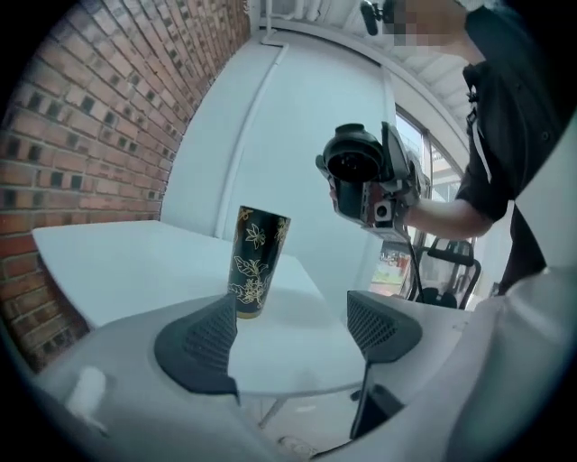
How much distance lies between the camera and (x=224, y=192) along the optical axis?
0.652m

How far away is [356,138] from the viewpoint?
13.3cm

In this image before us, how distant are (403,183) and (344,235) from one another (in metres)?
0.627

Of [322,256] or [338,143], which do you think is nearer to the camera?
[338,143]

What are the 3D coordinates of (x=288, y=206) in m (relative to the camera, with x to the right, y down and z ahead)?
(-0.017, -0.113, 0.711)

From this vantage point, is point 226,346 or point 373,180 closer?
point 226,346

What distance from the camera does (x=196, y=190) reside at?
25.15 inches

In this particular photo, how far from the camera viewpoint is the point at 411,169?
159mm

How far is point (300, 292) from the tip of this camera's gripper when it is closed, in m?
0.253

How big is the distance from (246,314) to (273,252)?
11.2 centimetres

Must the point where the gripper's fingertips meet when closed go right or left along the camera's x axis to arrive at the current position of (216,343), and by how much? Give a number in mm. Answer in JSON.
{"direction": "left", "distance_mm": 49}

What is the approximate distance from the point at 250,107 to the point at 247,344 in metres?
1.012

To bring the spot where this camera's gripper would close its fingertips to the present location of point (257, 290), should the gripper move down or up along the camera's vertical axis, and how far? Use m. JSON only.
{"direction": "down", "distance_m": 0.040}

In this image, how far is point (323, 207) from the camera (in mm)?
736

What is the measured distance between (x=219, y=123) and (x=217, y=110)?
0.105 m

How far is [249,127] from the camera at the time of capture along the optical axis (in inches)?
25.16

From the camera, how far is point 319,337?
189mm

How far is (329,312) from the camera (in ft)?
0.882

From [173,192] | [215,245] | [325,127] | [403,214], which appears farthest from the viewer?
[325,127]

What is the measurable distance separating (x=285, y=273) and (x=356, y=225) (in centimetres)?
55.6

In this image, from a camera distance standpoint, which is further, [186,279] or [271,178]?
[271,178]

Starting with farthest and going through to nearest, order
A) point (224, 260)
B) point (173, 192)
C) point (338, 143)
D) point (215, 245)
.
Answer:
point (173, 192) → point (215, 245) → point (224, 260) → point (338, 143)

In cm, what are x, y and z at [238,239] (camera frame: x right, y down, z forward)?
(-7.3, 1.7, 18.1)

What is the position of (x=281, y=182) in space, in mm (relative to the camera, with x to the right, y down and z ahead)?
(-50, -237, 698)

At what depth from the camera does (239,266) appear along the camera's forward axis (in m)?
0.181

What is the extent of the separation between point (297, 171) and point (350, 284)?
0.757 metres

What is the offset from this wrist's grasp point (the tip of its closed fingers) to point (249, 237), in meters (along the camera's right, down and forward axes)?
(-0.063, -0.040, 0.065)
